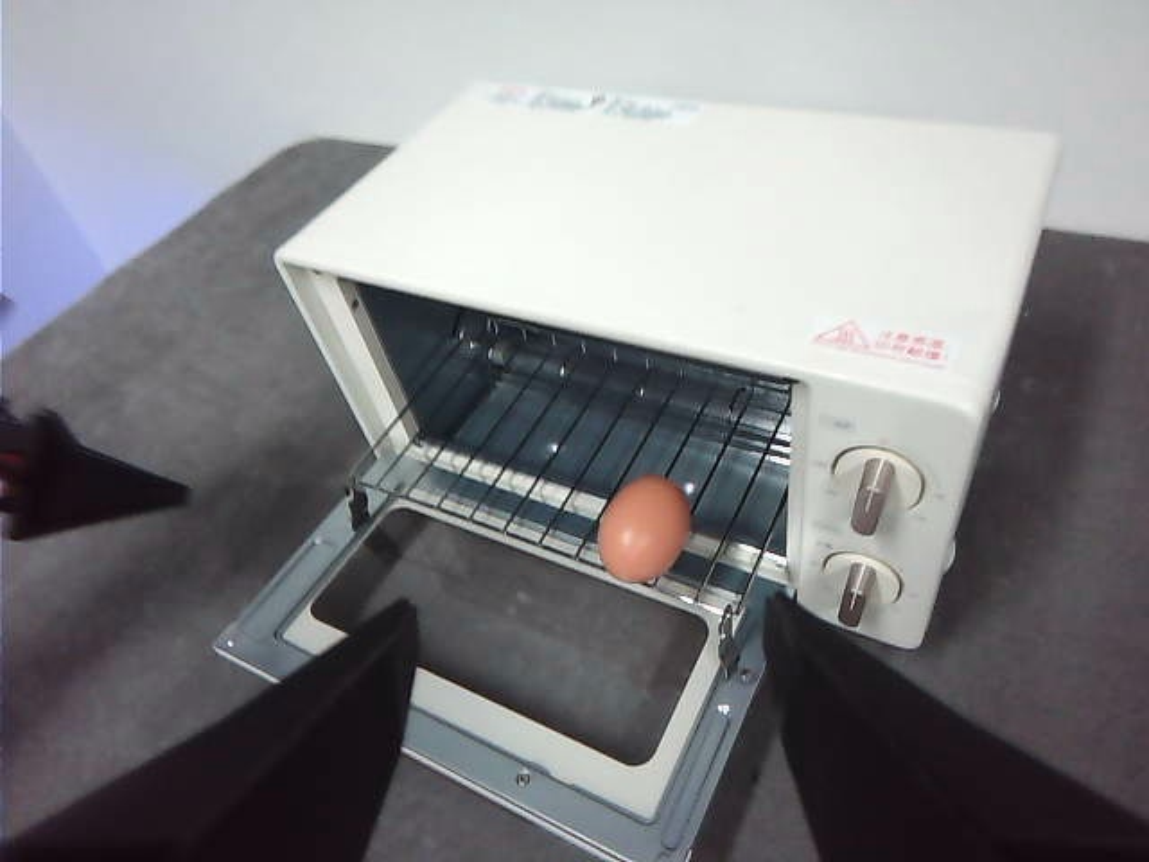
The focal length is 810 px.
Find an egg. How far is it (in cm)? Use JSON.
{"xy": [643, 528], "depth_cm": 41.0}
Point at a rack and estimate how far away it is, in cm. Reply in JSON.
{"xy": [521, 426], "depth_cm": 59.0}
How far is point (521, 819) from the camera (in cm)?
41.3
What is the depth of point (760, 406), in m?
0.564
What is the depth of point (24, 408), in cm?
71.0
